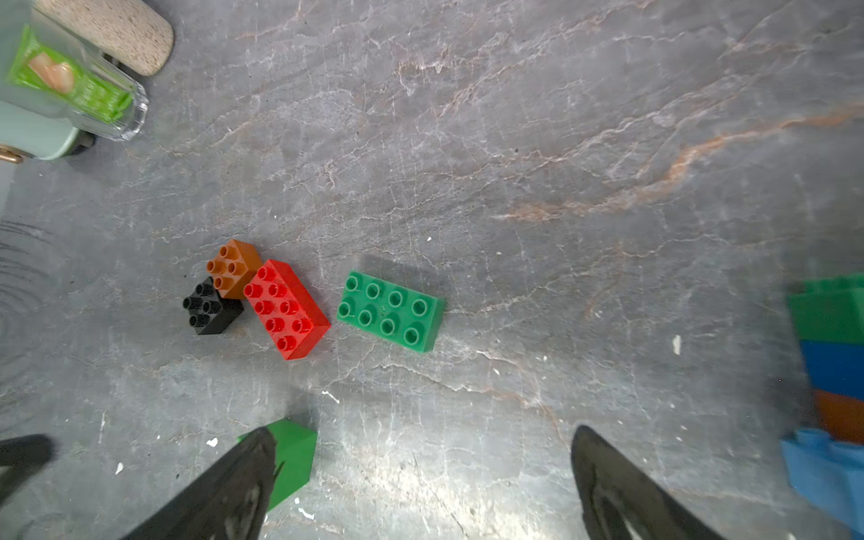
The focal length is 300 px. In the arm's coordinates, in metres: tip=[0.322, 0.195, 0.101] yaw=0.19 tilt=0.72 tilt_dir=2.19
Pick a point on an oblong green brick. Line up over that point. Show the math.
Oblong green brick: pixel (390, 311)
Spot straight below the gripper: (478, 388)
Offset right in the image ≈ -0.050 m
Offset up in the image ≈ 0.042 m
Image right, in the arm's axes = (cos(yaw), sin(yaw)) = (cos(0.19), sin(0.19)) = (0.982, 0.189)
Image up, in the arm's axes = (-sin(yaw), cos(yaw)) = (-0.189, 0.982)
Move = offset right · image right + offset up · image up = -0.050 · (0.982, 0.189) + 0.042 · (-0.189, 0.982) = (-0.057, 0.032) m
Target = tip + move = (0.322, 0.195) + (-0.057, 0.032) = (0.265, 0.227) m
Length of the move = √((-0.057)² + 0.032²) = 0.065 m
Lined up before the move (within 0.02 m)? 0.065 ≥ 0.02, so no
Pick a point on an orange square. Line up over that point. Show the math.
Orange square: pixel (232, 266)
Spot straight below the gripper: (478, 388)
Offset right in the image ≈ -0.183 m
Offset up in the image ≈ 0.076 m
Image right, in the arm's axes = (cos(yaw), sin(yaw)) = (cos(0.19), sin(0.19)) = (0.982, 0.189)
Image up, in the arm's axes = (-sin(yaw), cos(yaw)) = (-0.189, 0.982)
Move = offset right · image right + offset up · image up = -0.183 · (0.982, 0.189) + 0.076 · (-0.189, 0.982) = (-0.194, 0.040) m
Target = tip + move = (0.322, 0.195) + (-0.194, 0.040) = (0.128, 0.235) m
Length of the move = √((-0.194)² + 0.040²) = 0.198 m
Lined up before the move (within 0.02 m)? 0.198 ≥ 0.02, so no
